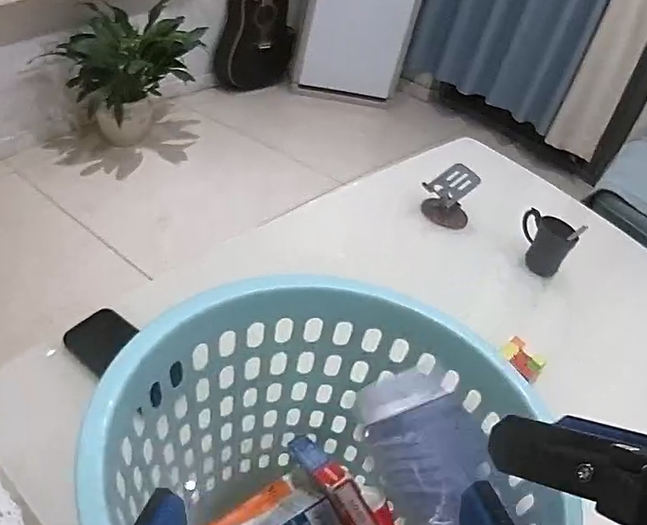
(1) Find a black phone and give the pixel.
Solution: (100, 338)
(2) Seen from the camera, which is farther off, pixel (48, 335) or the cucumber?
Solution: This image doesn't seem to have a cucumber in it.
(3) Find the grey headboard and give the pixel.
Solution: This photo doesn't show any grey headboard.
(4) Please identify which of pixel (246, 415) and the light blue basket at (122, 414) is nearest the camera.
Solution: the light blue basket at (122, 414)
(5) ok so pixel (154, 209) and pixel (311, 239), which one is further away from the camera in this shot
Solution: pixel (154, 209)
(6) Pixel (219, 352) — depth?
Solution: ~12.9 inches
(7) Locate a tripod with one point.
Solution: I can't spot any tripod.
